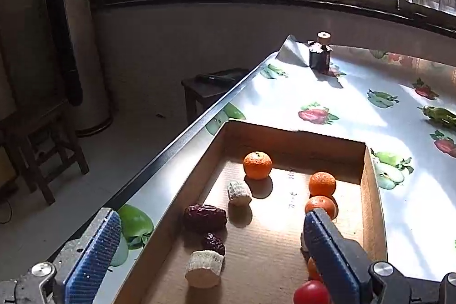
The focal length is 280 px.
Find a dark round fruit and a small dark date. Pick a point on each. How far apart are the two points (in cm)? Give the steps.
Dark round fruit: pixel (210, 242), depth: about 24.7 cm
Small dark date: pixel (200, 218), depth: about 26.8 cm
Gap across the image: about 2.1 cm
Depth gap = 26.8 - 24.7 = 2.1 cm
Distance = sqrt(gap across the image^2 + depth gap^2) = sqrt(2.1^2 + 2.1^2) = 3.0 cm
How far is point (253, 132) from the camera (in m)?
0.385
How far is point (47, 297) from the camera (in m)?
0.062
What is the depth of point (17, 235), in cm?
109.9
